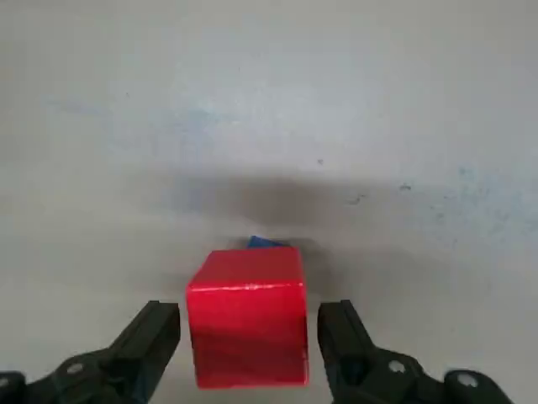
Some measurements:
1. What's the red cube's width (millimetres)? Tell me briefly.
For the red cube, the width is 46 millimeters.
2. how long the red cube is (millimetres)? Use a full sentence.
The physical length of the red cube comes to roughly 65 millimeters.
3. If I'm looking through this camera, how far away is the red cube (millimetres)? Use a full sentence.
The camera's distance to the red cube comes out to 128 millimeters.
